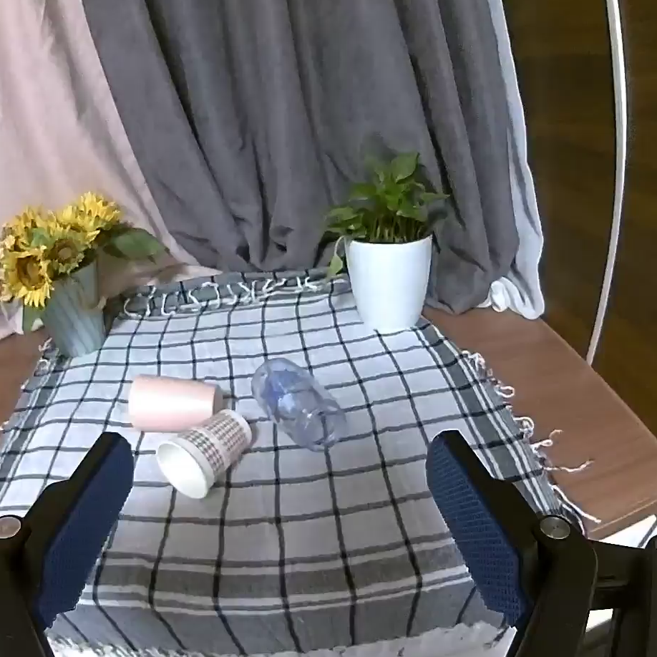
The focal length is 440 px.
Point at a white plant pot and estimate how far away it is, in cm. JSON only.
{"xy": [389, 274], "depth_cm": 64.2}
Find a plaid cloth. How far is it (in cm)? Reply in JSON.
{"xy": [306, 552], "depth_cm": 36.6}
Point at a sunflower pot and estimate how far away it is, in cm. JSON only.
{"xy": [71, 315], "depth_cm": 70.3}
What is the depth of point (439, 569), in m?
0.326
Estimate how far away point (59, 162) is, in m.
0.718
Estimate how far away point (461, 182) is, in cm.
62.2
